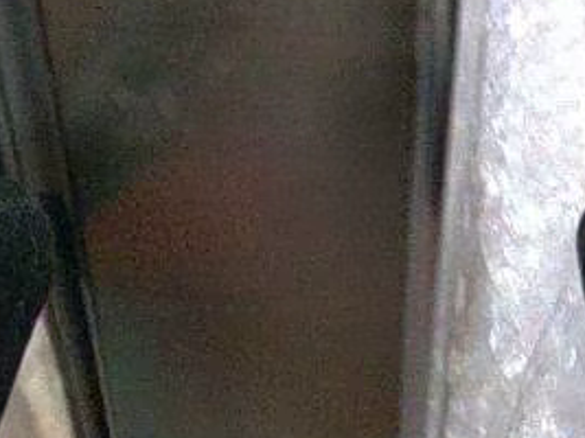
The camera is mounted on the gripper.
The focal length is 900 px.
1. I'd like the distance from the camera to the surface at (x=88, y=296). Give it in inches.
I'd estimate 4.9 inches.
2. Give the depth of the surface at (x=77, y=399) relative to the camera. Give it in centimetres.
13.7 centimetres.
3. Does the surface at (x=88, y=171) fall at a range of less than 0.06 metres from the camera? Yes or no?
no
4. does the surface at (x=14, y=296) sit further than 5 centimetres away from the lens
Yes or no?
yes
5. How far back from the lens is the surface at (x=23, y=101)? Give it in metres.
Its depth is about 0.106 metres.
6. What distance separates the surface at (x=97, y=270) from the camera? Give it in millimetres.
Looks like 122 millimetres.
